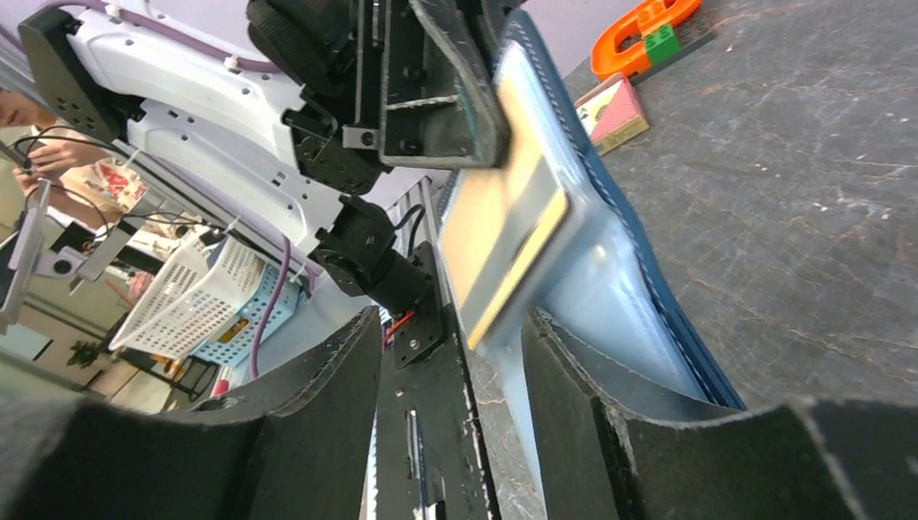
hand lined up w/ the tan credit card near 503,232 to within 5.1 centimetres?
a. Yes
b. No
a
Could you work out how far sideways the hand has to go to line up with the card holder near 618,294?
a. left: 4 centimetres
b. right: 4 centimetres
b
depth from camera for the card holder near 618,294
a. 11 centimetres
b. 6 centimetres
a
